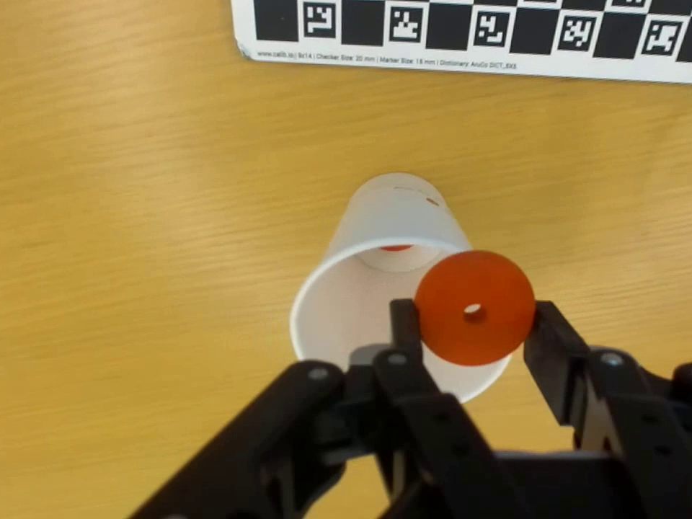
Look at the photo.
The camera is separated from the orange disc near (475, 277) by 6.1 in.
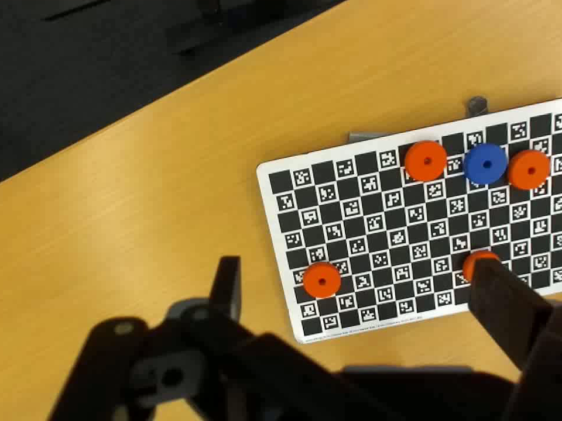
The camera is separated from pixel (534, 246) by 16.8 in.
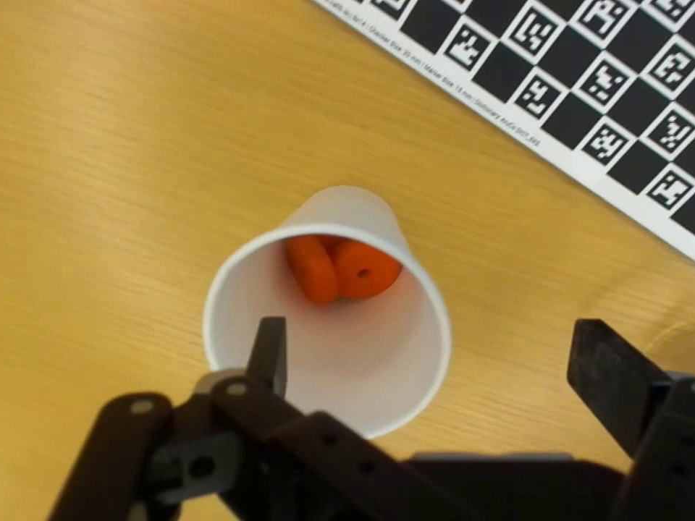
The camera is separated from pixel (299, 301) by 10.7 in.
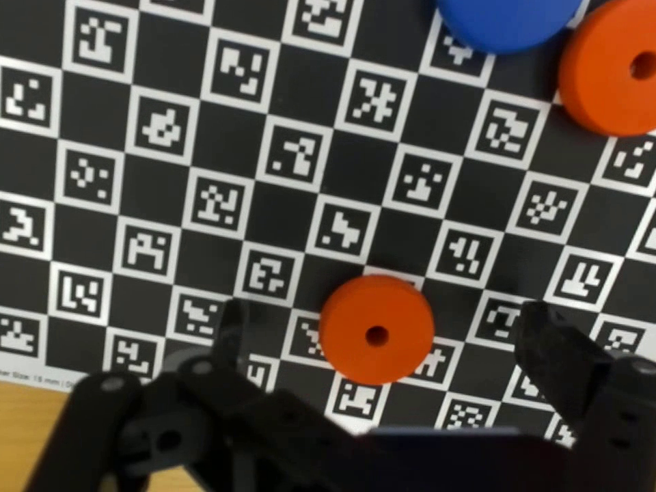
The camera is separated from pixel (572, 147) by 6.1 in.
